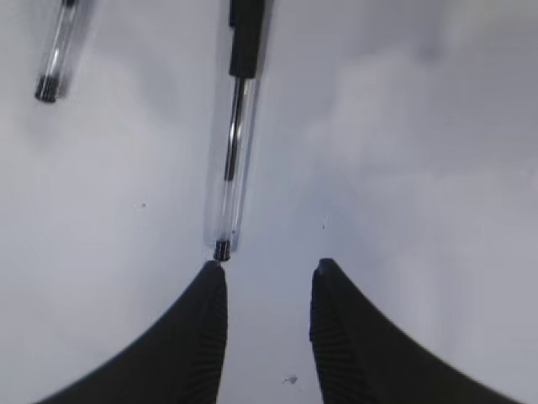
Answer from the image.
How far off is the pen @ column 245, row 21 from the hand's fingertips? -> About 9.0cm
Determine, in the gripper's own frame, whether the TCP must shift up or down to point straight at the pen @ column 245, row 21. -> Up
